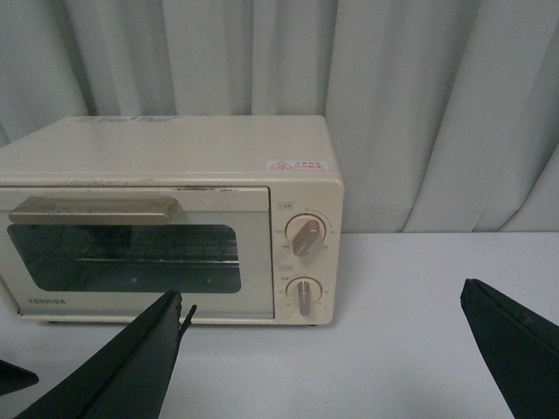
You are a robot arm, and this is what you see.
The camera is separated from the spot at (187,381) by 35.7 centimetres.
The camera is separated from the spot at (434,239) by 57.2 centimetres.
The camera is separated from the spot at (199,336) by 40.7 centimetres.
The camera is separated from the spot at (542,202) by 54.5 centimetres.
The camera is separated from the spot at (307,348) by 39.2 centimetres.
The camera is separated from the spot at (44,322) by 42.5 centimetres.
